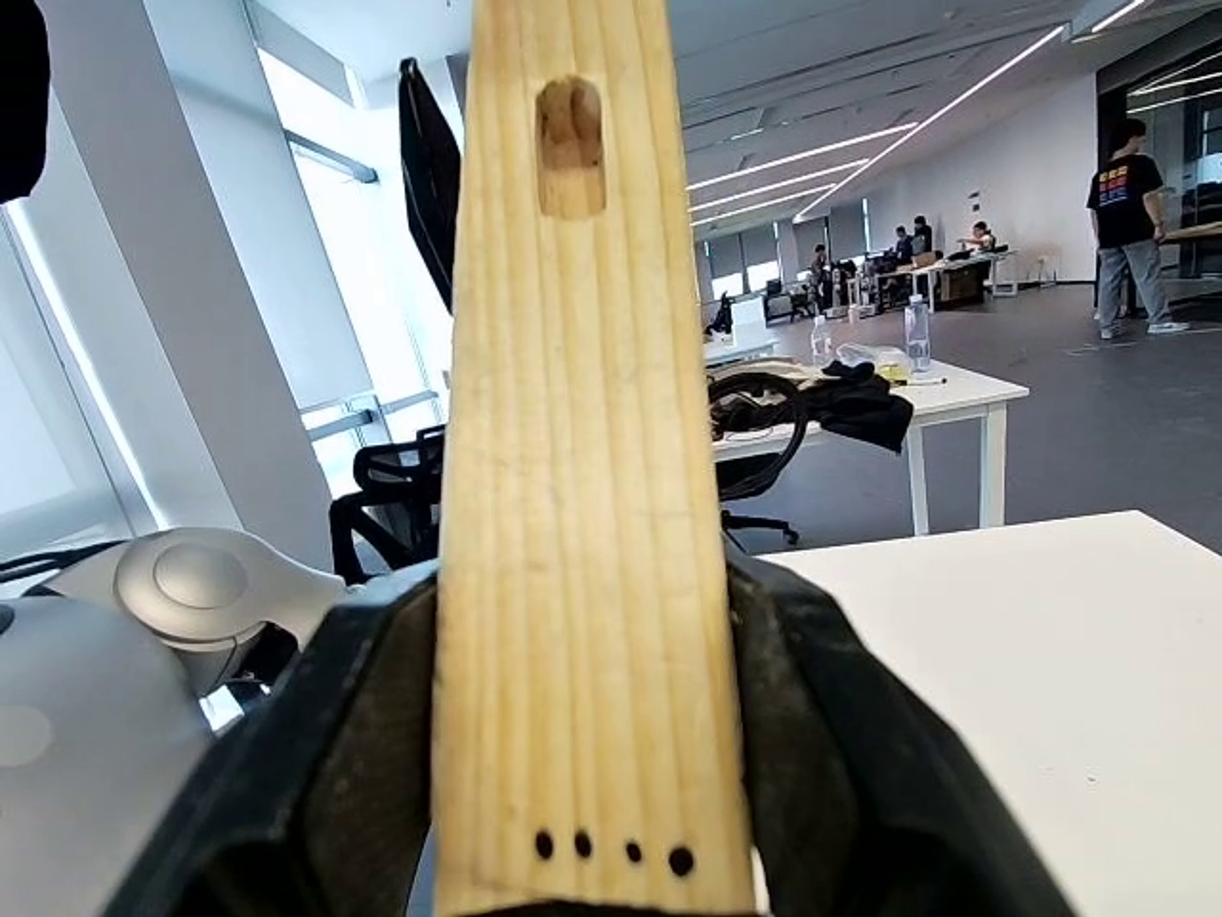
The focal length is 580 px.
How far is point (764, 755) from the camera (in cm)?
6.9
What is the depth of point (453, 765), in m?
0.07
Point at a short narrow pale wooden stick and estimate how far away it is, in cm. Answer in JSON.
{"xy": [587, 772], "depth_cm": 7.3}
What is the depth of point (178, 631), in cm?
28.6
